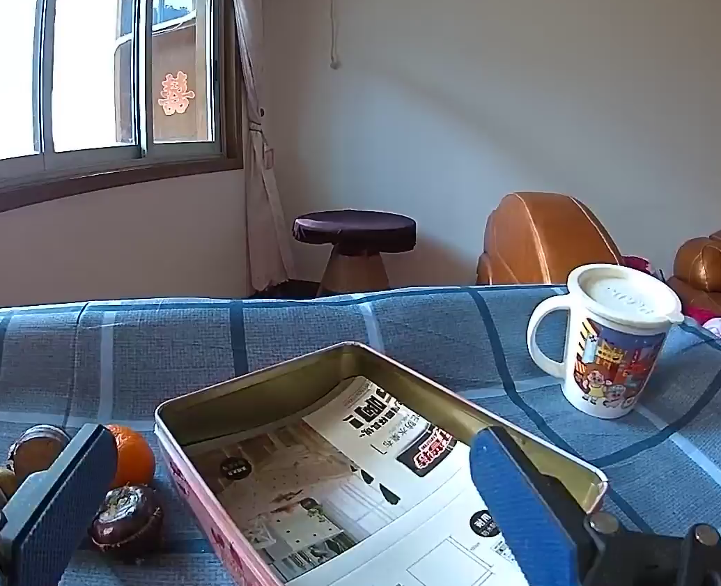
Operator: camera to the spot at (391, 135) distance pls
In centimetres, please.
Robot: 232.2 centimetres
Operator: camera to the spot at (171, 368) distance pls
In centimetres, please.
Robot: 29.0 centimetres
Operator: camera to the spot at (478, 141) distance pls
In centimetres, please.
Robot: 223.0 centimetres
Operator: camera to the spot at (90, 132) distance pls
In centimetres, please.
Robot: 130.1 centimetres
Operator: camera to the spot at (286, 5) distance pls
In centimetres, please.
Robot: 215.7 centimetres
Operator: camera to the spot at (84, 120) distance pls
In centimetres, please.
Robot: 125.9 centimetres
